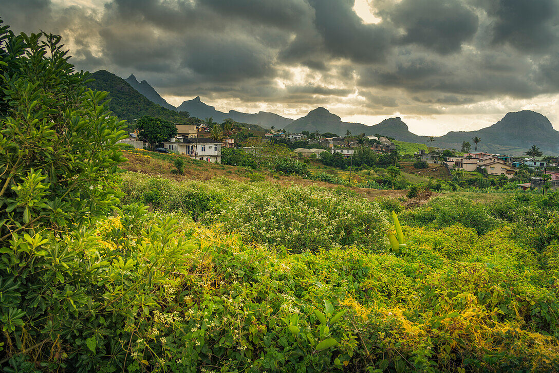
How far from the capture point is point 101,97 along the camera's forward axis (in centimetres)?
241

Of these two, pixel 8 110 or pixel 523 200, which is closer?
pixel 8 110

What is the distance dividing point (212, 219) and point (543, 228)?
8347 mm

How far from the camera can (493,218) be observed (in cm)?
1040

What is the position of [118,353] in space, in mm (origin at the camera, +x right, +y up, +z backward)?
(-1391, -1444, -2421)

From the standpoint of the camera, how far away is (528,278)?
3827 mm

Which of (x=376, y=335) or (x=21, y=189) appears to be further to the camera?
(x=376, y=335)

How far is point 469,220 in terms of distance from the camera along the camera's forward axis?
33.6ft

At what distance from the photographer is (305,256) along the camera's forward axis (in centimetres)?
413

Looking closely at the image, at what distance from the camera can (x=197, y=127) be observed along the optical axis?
241 feet

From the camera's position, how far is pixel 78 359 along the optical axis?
235 centimetres

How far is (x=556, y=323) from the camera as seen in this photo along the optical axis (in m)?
2.76

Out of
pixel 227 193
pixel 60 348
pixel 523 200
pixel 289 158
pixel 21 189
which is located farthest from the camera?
pixel 289 158

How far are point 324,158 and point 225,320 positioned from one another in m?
73.9

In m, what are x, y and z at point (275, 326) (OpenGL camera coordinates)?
(-0.04, -1.31, -2.62)

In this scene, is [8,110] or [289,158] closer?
[8,110]

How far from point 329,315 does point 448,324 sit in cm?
116

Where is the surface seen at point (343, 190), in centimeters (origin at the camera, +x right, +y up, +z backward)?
(506, -35, -2205)

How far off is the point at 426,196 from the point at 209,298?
84.1 feet

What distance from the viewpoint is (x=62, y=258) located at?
6.83ft

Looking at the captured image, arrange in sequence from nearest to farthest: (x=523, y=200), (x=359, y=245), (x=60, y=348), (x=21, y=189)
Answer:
(x=21, y=189) < (x=60, y=348) < (x=359, y=245) < (x=523, y=200)

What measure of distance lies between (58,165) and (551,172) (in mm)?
83194

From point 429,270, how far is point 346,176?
51.1 metres
